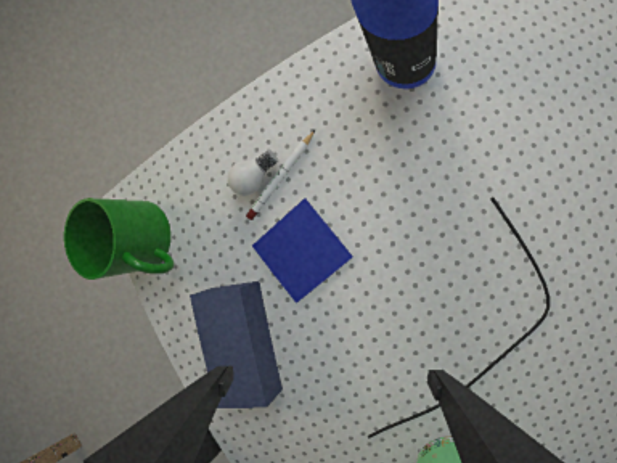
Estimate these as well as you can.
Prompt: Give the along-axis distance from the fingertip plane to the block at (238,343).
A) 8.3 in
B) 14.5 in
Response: A

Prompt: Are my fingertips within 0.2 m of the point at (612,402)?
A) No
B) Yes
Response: A

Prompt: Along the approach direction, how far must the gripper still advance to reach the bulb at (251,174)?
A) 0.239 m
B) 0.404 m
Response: A

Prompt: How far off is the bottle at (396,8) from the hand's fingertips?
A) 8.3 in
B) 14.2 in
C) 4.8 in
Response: A

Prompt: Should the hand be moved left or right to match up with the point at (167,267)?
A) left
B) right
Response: A

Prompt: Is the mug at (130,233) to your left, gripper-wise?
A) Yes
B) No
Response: A

